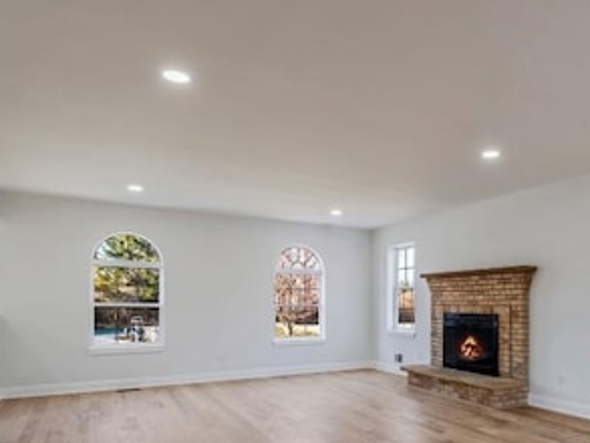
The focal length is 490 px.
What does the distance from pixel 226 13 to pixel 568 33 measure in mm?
1660

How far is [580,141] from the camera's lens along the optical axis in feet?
12.5

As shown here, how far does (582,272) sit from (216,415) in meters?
4.22

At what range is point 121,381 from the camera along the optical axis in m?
7.40

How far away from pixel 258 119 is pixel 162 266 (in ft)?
14.5

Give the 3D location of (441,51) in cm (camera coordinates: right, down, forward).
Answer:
(81, -90, 270)

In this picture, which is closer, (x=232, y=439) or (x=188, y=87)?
(x=188, y=87)

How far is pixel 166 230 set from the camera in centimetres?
793

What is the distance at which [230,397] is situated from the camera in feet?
21.0

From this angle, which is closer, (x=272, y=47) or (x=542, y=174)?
(x=272, y=47)

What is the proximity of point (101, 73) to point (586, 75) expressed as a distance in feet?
9.47

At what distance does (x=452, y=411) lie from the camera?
4961mm

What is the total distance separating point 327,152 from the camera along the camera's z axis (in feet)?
15.1

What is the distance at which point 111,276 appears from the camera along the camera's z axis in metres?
7.70

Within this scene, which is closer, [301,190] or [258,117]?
[258,117]

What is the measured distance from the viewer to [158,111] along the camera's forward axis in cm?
402

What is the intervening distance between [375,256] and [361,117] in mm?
5462

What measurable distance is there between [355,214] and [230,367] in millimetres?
3085

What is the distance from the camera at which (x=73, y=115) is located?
4.31m

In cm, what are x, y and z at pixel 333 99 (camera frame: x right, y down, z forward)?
(30, -78, 347)

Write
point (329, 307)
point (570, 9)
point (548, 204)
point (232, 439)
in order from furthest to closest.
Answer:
point (329, 307) > point (548, 204) > point (232, 439) > point (570, 9)

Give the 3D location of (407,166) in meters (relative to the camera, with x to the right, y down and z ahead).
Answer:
(1.15, -0.54, 4.87)

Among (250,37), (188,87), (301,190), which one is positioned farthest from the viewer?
(301,190)
